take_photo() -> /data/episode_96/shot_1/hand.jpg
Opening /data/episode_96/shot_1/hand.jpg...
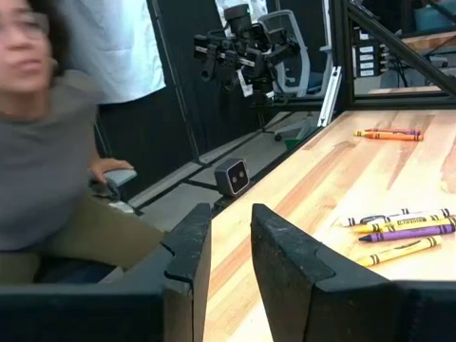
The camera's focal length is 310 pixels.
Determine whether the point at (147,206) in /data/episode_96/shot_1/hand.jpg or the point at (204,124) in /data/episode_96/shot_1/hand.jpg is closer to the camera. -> the point at (147,206) in /data/episode_96/shot_1/hand.jpg
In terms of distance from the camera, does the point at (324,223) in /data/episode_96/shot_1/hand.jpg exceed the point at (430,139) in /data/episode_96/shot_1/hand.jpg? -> nope
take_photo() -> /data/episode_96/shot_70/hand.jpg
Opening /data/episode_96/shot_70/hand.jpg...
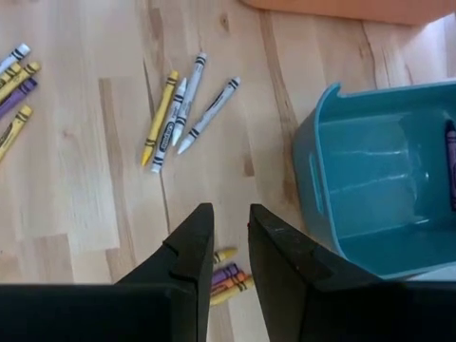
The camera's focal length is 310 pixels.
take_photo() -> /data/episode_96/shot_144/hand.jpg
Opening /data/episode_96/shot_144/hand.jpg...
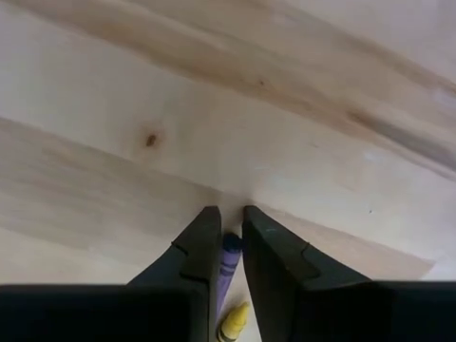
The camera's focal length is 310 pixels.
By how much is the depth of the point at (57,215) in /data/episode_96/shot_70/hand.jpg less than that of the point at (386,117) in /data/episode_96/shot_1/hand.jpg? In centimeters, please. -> 36.8 centimeters
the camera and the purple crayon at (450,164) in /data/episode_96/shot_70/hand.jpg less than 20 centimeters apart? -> nope
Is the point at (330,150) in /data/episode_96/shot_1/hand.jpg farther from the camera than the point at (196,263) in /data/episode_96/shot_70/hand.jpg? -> yep
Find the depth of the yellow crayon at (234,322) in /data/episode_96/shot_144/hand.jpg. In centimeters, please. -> 13.1 centimeters
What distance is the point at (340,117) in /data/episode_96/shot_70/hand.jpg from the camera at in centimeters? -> 30.2 centimeters
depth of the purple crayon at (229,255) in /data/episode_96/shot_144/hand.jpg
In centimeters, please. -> 11.2 centimeters
